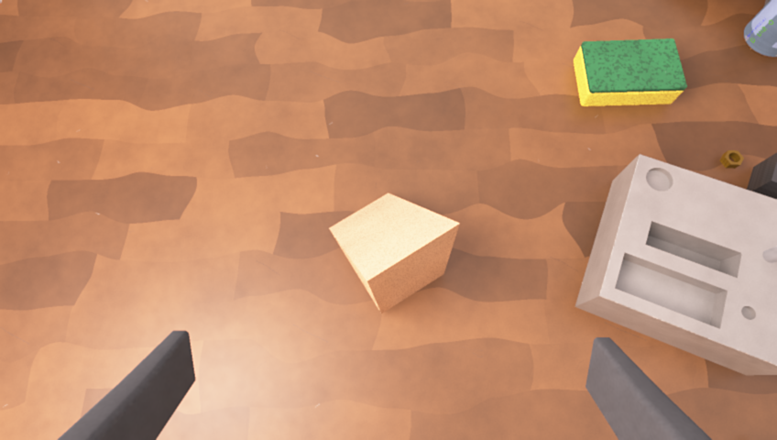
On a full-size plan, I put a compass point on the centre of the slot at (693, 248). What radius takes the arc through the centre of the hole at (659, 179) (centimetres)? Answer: 6.6 cm
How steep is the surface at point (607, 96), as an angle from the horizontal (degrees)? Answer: 89 degrees
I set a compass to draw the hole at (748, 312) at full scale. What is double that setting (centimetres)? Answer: 1.1 cm
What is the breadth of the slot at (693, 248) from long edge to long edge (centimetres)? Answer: 2.3 cm
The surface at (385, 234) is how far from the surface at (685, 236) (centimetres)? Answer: 25.9 cm
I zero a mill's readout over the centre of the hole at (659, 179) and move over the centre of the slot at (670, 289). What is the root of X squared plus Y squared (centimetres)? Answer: 9.8 cm
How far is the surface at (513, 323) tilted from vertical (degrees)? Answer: 90 degrees
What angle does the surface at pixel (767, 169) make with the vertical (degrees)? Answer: 0 degrees
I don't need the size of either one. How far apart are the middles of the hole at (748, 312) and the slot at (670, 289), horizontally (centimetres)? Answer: 5.9 cm
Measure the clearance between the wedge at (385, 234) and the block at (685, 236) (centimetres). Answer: 12.5 cm
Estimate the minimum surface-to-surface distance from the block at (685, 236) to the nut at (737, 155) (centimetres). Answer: 5.6 cm
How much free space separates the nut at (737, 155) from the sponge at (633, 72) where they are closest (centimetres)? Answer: 7.3 cm
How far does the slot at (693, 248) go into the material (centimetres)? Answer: 2.8 cm
